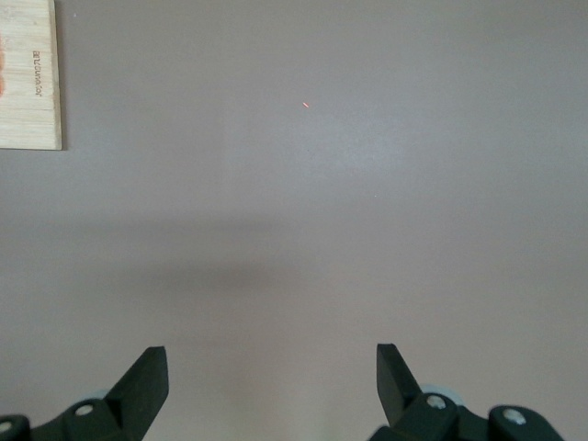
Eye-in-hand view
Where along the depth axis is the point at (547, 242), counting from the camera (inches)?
Approx. 24.7 in.
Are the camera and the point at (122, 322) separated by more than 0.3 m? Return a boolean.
True
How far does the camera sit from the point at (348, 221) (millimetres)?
Approx. 622 mm.
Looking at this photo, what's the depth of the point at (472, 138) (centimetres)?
Approx. 60.4 cm.
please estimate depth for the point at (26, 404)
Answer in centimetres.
Approx. 66.2 cm.
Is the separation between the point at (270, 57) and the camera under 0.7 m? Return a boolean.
True
